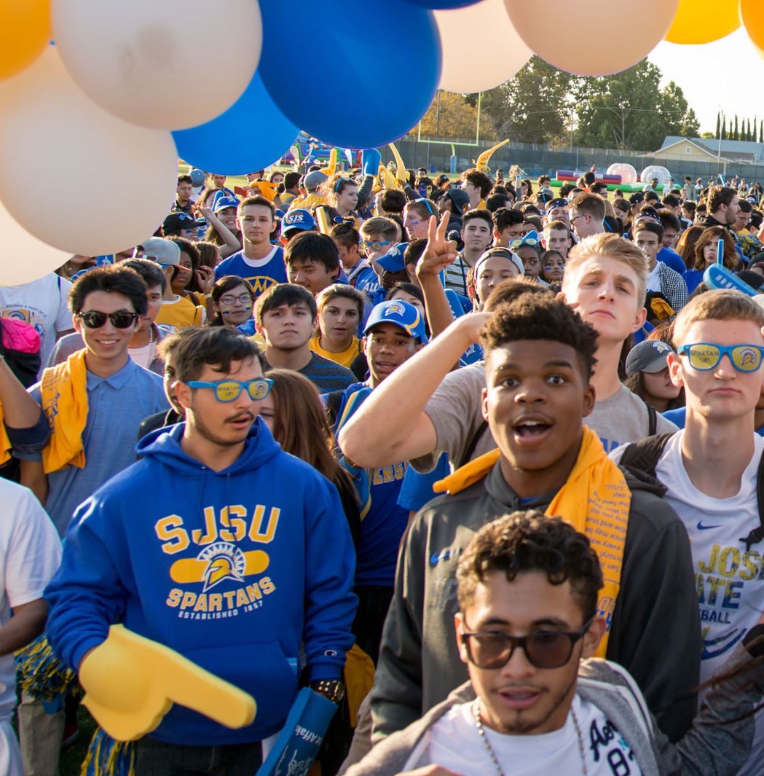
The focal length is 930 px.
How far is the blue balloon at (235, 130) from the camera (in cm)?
254.3
